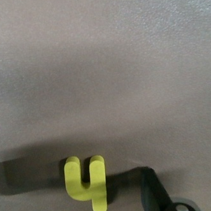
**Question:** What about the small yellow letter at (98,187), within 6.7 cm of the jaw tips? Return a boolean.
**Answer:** true

